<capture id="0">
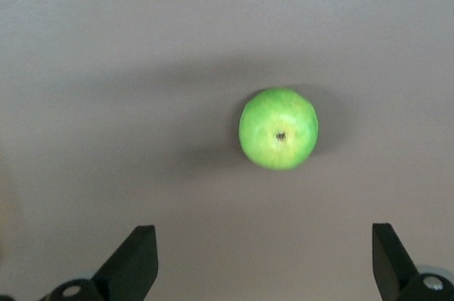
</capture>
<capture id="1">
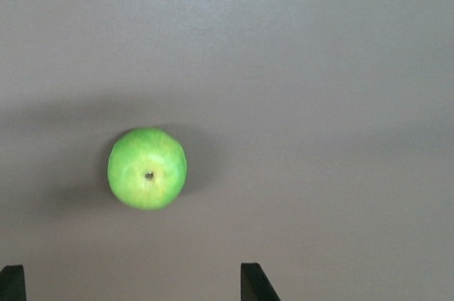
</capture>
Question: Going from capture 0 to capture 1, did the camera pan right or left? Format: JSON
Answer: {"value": "right"}

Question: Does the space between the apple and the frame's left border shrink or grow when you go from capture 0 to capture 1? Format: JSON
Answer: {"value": "shrink"}

